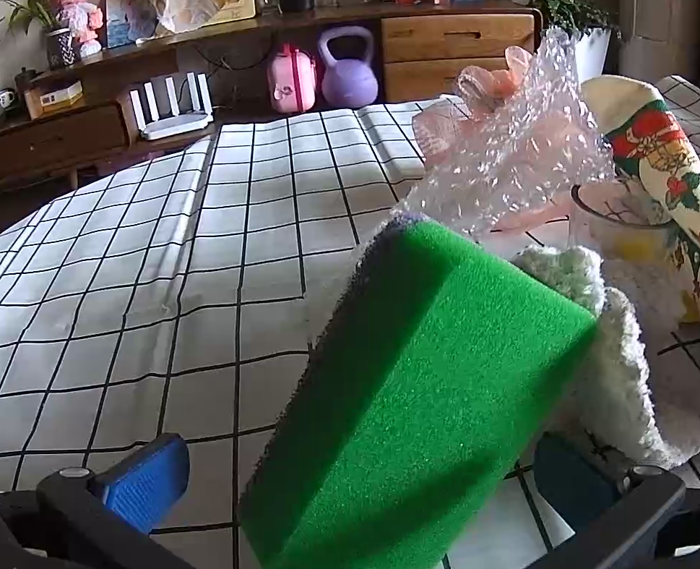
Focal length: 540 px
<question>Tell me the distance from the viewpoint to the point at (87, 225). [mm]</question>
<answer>431 millimetres</answer>
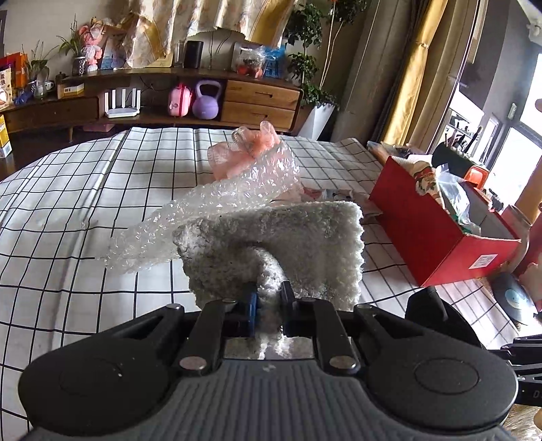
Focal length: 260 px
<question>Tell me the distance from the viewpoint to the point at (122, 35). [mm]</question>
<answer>1177 millimetres</answer>
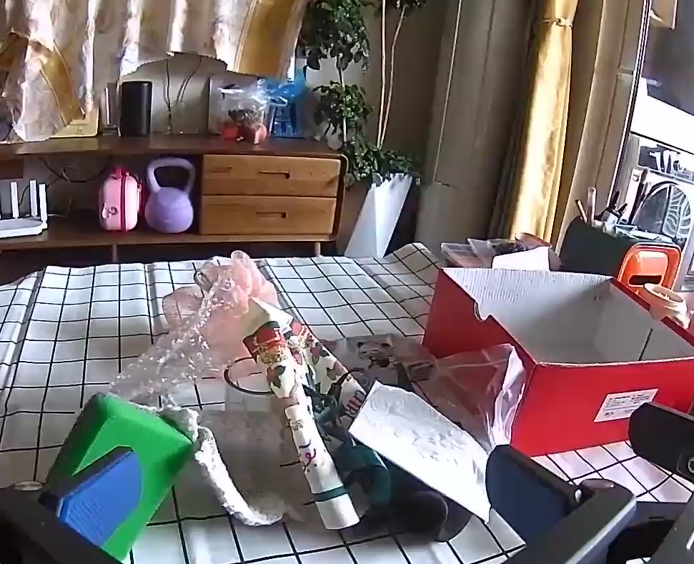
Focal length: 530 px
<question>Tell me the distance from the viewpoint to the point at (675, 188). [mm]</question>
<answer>2085 millimetres</answer>
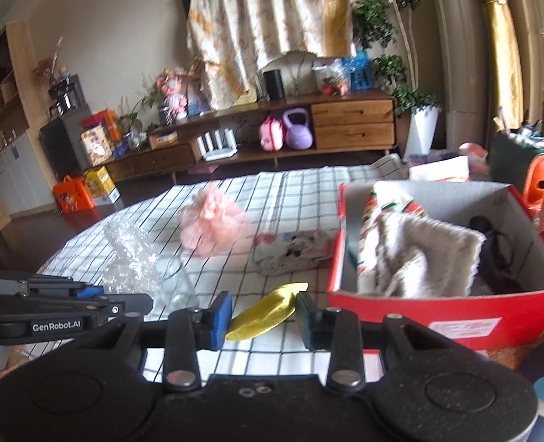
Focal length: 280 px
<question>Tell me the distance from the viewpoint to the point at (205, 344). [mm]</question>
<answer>90 millimetres</answer>
